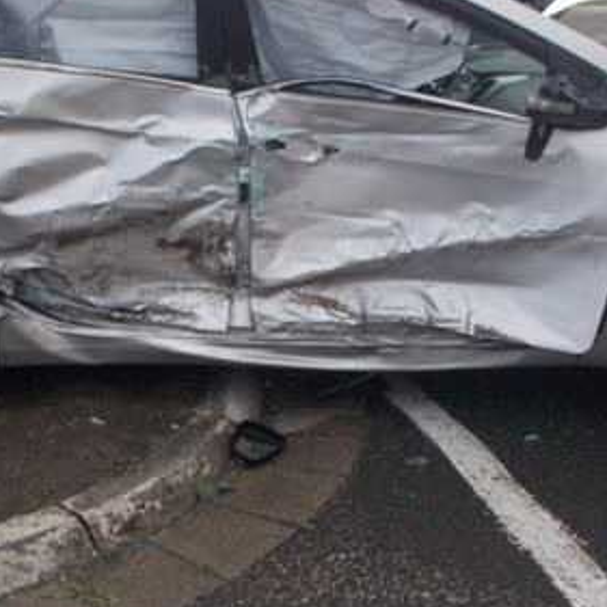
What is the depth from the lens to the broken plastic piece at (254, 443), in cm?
350.3
